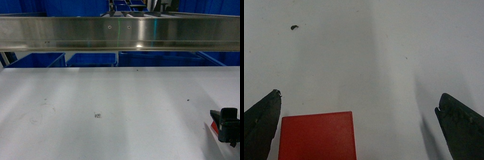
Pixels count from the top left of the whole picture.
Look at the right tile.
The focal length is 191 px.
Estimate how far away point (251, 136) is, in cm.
7.1
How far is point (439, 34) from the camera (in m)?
0.16
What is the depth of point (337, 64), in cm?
14.4
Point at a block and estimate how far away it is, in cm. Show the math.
Position in the image: (317, 138)
Edge pixels: (280, 138), (354, 138)
Size in the image = 354 - 280 = 74 px
Physical size ≈ 3.4 cm
Depth = focal length × physical size / size in the image = 191 × 3.4 / 74 = 8.8 cm
